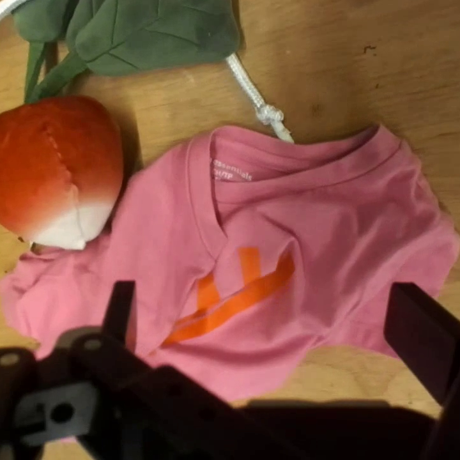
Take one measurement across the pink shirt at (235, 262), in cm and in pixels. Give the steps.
Physical span ~ 25.3 cm
Opposite edges: (9, 326), (439, 205)
Span in the image = sqrt((439 - 9)**2 + (326 - 205)**2) = 447 px
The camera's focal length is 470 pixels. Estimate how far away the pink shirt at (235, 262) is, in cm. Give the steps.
Distance = focal length * physical span / span in the image = 470 * 25.3 / 447 = 26.6 cm
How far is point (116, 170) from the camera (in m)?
0.243
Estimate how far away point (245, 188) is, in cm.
25.6
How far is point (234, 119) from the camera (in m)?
0.258
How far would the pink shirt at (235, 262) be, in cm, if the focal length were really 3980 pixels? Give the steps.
Distance = focal length * physical span / span in the image = 3980 * 25.3 / 447 = 225.3 cm
